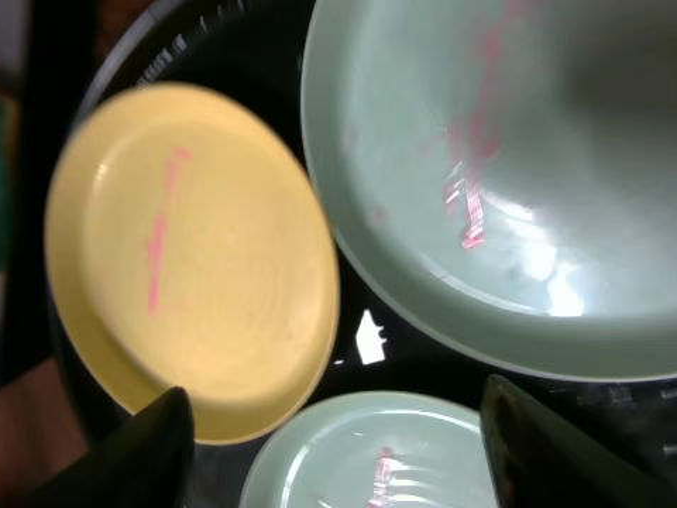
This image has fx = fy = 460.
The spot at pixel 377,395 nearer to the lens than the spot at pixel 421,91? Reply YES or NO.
NO

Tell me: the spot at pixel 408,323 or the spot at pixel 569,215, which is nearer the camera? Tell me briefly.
Closer: the spot at pixel 569,215

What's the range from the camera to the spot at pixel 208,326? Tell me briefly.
Roughly 25.9 cm from the viewpoint.

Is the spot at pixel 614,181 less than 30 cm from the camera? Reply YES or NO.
YES

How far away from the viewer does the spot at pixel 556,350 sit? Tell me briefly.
It's 18.6 cm away.

